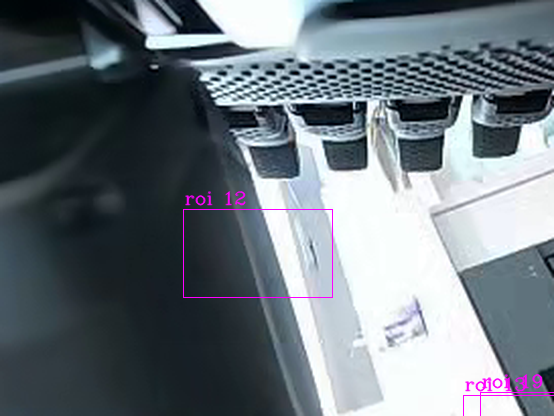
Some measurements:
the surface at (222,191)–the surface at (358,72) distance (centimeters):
3
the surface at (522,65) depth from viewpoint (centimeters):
8
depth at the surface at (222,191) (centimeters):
6
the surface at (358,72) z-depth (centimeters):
8
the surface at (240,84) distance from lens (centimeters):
9
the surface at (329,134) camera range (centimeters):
15
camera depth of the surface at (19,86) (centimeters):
6
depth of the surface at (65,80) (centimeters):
5
